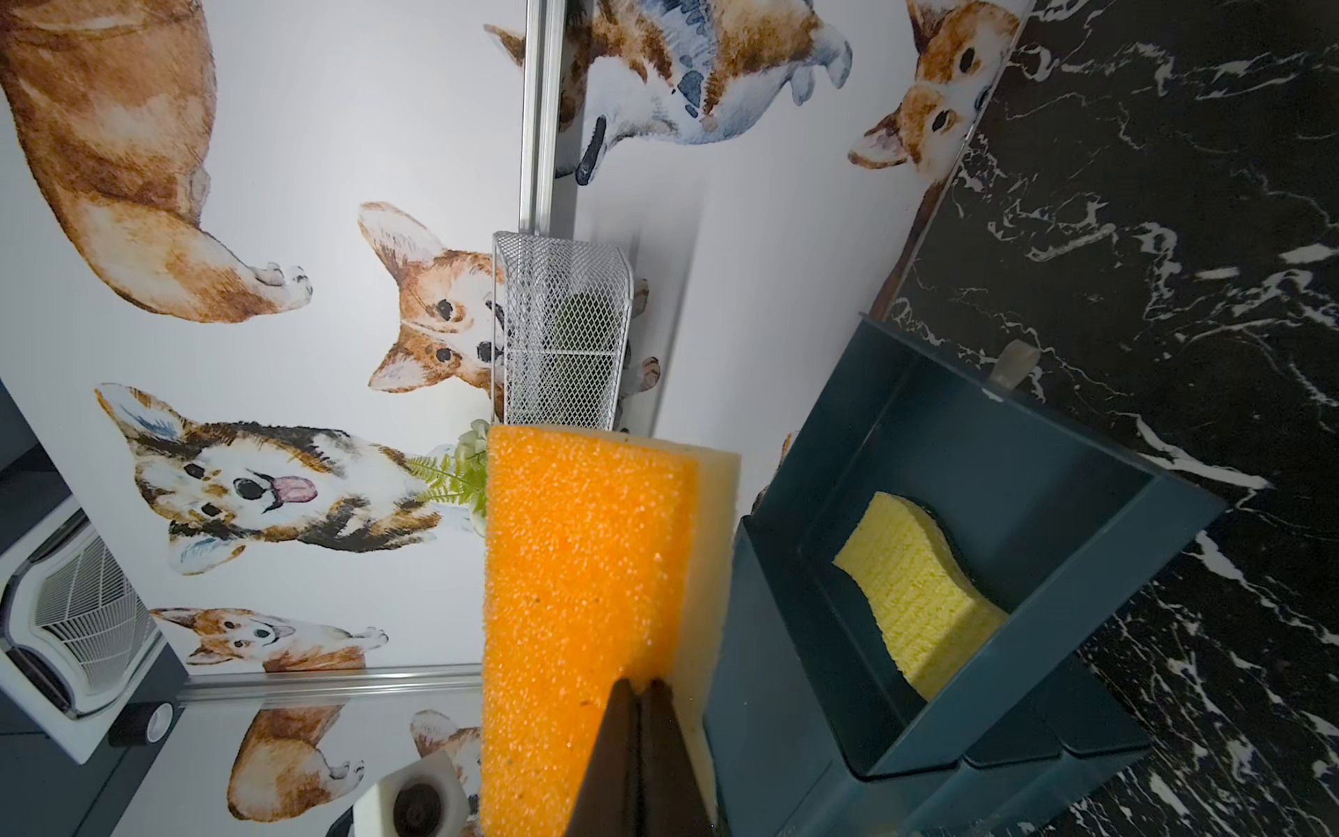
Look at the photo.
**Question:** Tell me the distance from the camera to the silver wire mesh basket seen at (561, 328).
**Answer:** The camera is 412mm from the silver wire mesh basket seen at (561, 328).

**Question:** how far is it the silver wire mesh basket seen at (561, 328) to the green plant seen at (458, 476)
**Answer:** ~331mm

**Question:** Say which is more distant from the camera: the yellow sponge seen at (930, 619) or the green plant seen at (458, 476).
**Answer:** The green plant, by depth.

